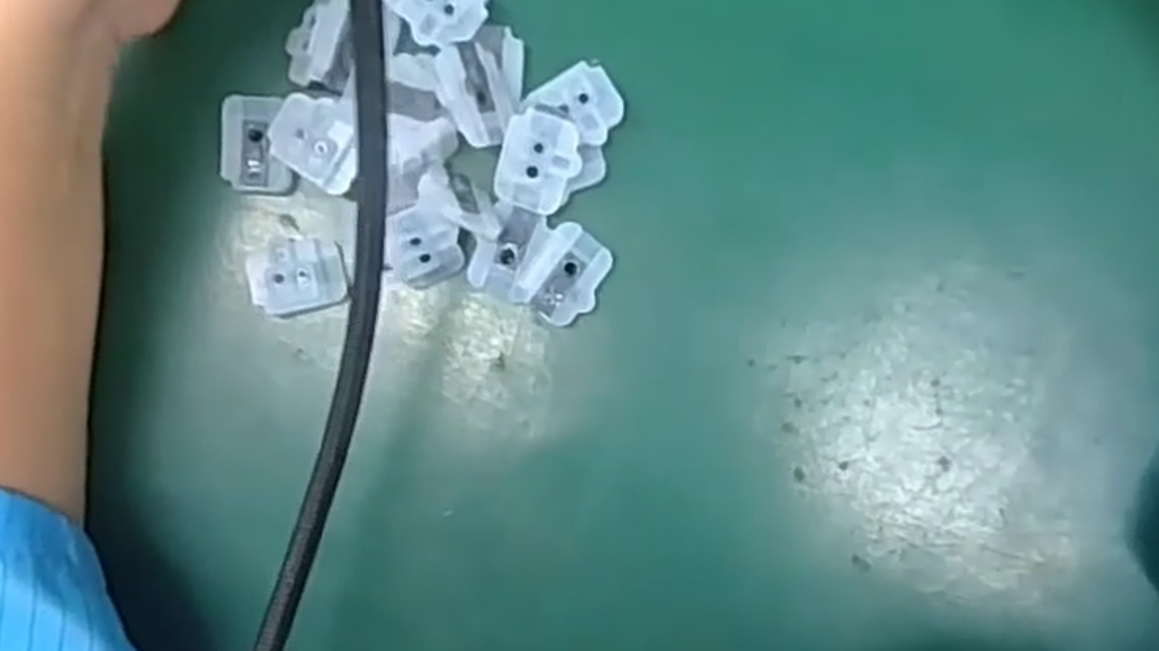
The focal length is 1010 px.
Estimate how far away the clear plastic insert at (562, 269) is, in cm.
23.2
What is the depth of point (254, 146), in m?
0.228
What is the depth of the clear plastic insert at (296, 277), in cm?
23.5
